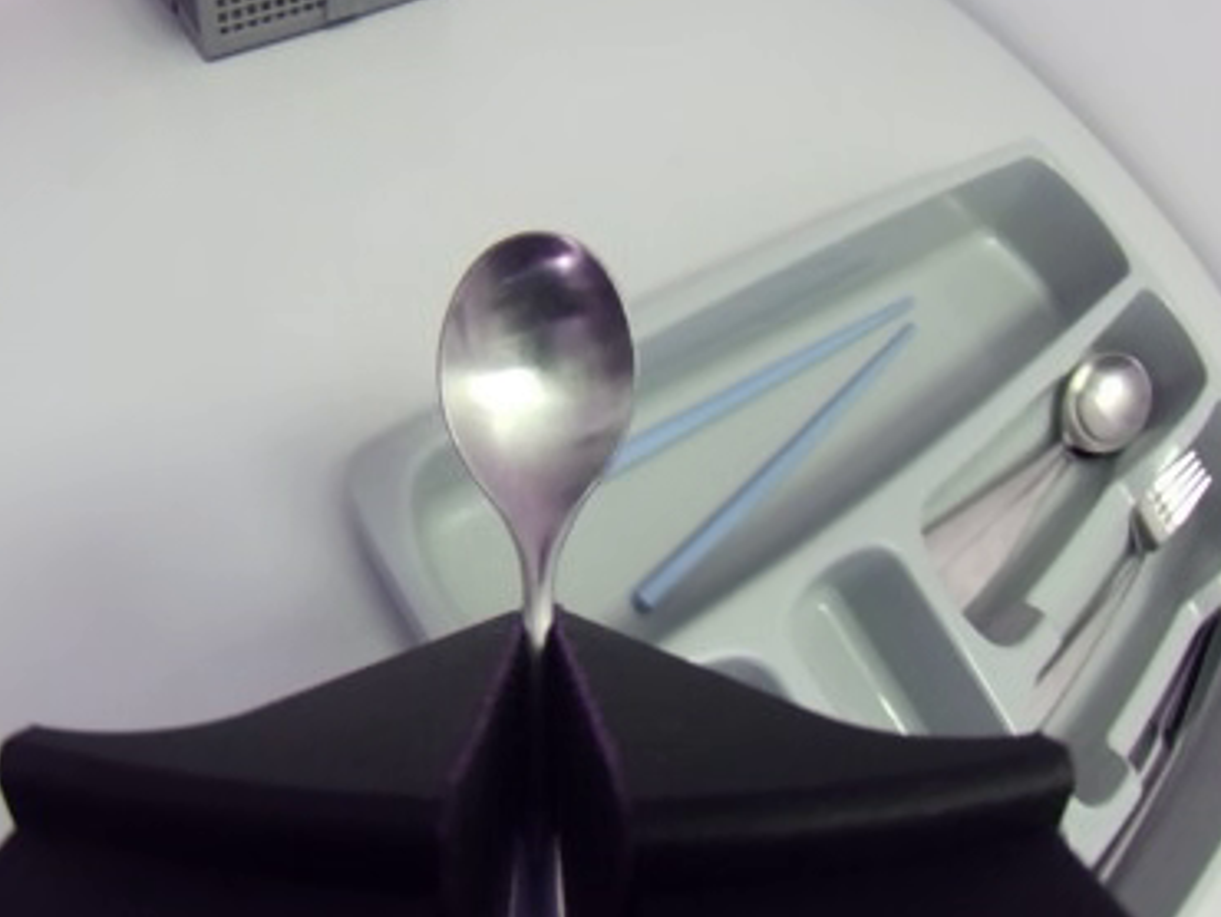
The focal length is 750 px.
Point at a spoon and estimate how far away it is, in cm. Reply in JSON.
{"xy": [536, 351], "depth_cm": 10.7}
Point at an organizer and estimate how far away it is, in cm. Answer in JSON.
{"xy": [823, 562], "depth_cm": 18.8}
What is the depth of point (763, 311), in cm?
25.0
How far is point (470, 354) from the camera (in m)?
0.108
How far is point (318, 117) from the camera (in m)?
0.295
